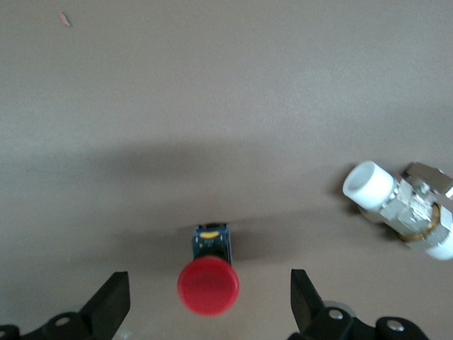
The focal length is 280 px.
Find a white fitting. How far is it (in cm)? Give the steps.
Pixel: (369, 184)
Edges: (350, 172), (387, 198)
Span in the image = sqrt((387 - 350)^2 + (198 - 172)^2) = 45 px
Actual span ≈ 3.4 cm
Distance from the camera = focal length * actual span / span in the image = 280 * 3.4 / 45 = 21.2 cm
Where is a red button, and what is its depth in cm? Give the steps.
Pixel: (208, 281)
Edges: (178, 286), (238, 286)
Span in the image = 238 - 178 = 60 px
Actual span ≈ 3.8 cm
Distance from the camera = focal length * actual span / span in the image = 280 * 3.8 / 60 = 17.7 cm
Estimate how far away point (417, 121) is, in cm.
23.1
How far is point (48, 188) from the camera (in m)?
0.23
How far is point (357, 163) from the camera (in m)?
0.23
